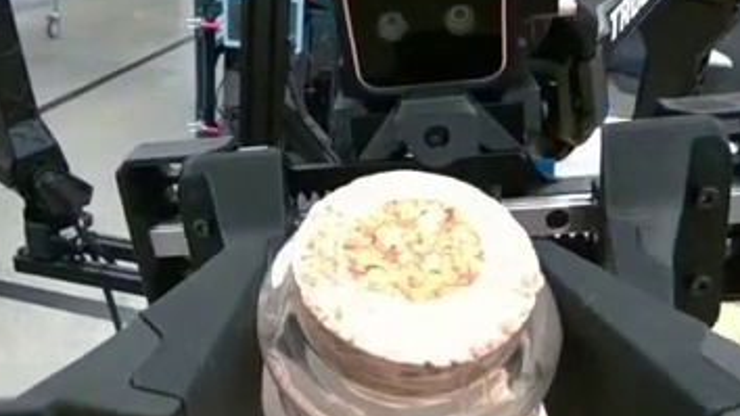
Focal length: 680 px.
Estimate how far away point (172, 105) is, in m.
3.45
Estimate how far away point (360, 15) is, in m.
0.19
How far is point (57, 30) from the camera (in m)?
4.56
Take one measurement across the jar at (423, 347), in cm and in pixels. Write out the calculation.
Real span ≈ 3.7 cm
Edge pixels: (262, 347), (559, 347)
Span in pixels = 559 - 262 = 297 px
